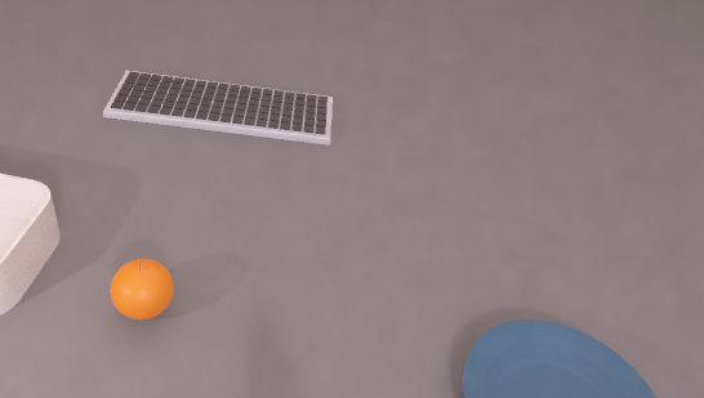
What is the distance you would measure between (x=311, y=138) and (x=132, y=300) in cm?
42.2

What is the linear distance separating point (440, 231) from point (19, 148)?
610 mm

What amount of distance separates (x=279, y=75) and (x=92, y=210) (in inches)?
18.16

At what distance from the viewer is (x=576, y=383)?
677mm

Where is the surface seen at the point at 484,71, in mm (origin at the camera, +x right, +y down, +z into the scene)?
(268, -261, 1229)

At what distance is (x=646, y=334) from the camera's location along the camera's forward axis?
756 millimetres

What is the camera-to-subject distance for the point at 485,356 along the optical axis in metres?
0.667

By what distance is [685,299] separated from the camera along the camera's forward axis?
0.815 meters

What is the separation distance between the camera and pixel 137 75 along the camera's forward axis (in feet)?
3.236

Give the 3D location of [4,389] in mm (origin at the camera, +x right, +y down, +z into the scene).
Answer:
(-340, 186, 560)

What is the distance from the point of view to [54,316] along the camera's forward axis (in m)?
0.631

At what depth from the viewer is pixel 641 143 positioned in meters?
1.107

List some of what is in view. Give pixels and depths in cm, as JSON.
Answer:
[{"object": "keyboard", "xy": [222, 107], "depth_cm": 95.9}]

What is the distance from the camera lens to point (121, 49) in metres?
1.075
